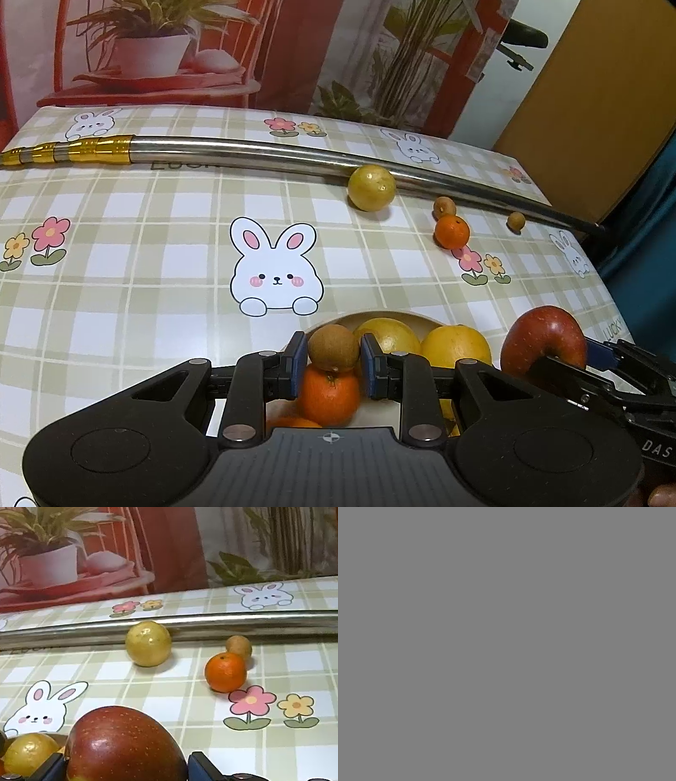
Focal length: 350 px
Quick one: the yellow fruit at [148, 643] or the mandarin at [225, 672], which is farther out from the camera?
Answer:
yellow fruit
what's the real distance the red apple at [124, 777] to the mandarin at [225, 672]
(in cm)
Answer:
20.5
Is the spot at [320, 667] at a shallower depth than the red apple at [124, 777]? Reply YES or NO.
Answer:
NO
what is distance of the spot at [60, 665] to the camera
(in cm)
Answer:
41.7
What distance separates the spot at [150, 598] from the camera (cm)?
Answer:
54.6
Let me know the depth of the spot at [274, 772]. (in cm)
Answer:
23.1
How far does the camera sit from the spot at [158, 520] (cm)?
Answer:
68.8
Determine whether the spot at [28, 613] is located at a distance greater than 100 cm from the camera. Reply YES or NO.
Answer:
NO
